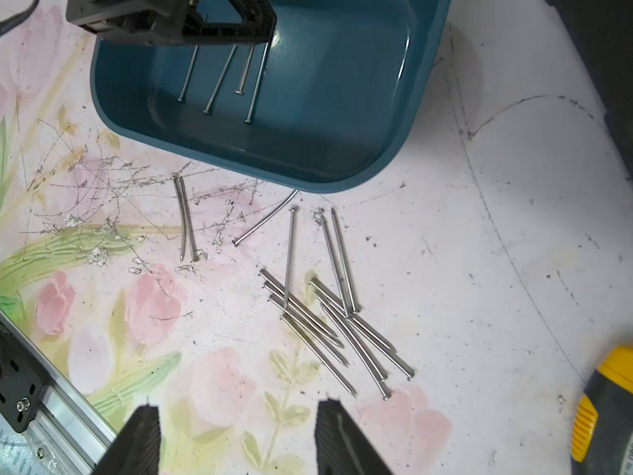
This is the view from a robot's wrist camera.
Is the yellow-and-black utility knife near (x=625, y=449) farther from the camera than point (x=202, y=95), or is it the other way around? Point (x=202, y=95) is farther.
From where this photo was taken, how far away is the teal storage box near (x=430, y=44)? Depth: 208 mm.
What's the 3D distance the teal storage box near (x=430, y=44) to point (x=208, y=334)? I get 255 mm.
Is point (x=9, y=182) further back in the scene than point (x=527, y=89)? Answer yes or no. yes
What is the Euclidean distance between the yellow-and-black utility knife near (x=625, y=449) and point (x=325, y=246)? It comes to 188 mm.
